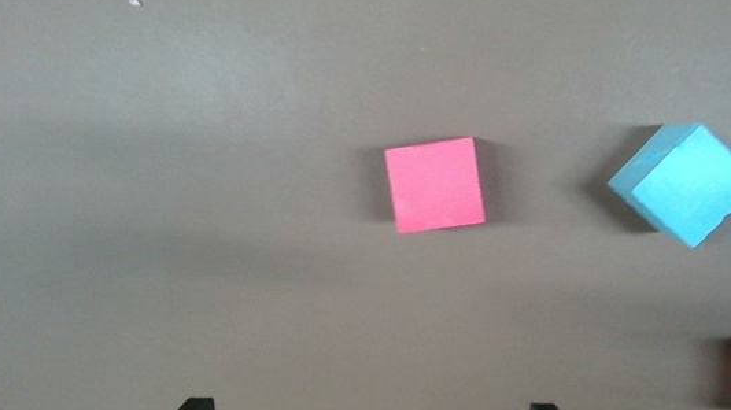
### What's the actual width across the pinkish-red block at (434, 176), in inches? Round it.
2 in

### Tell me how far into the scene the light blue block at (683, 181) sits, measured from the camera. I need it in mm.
351 mm

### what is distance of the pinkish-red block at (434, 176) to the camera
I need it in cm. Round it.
36 cm

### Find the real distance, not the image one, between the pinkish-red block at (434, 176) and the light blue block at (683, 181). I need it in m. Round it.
0.17 m

